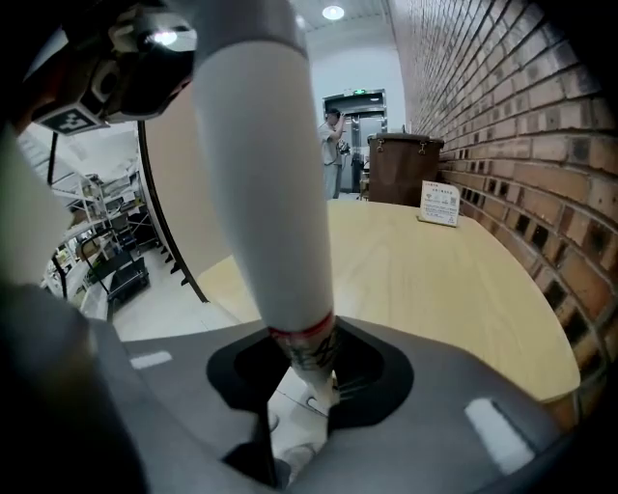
Q: Guess how far the surface at (362, 193) is from the lens.
A: 469.1 centimetres
B: 225.6 centimetres
C: 975.3 centimetres
A: B
Q: At what distance from the camera does the surface at (336, 270) appear?
A: 35.1 centimetres
B: 21.2 centimetres
A: B
Q: Which one is more in the foreground, the surface at (342, 254) or the surface at (218, 296)?
A: the surface at (342, 254)
B: the surface at (218, 296)
A: B
